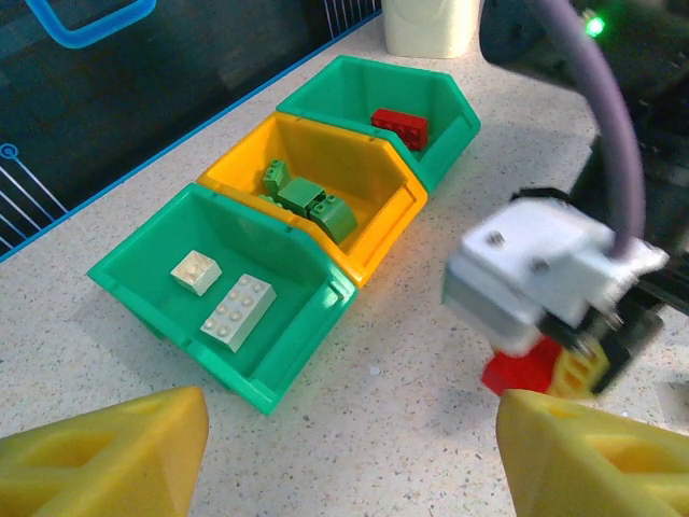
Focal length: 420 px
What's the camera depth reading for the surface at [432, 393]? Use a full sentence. Seen from the camera, the surface at [432, 393] lies at a depth of 31.2 centimetres.
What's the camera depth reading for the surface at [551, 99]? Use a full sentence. Seen from the camera, the surface at [551, 99] lies at a depth of 50.5 centimetres.
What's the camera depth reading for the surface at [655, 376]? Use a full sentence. Seen from the camera, the surface at [655, 376] lies at a depth of 29.4 centimetres.
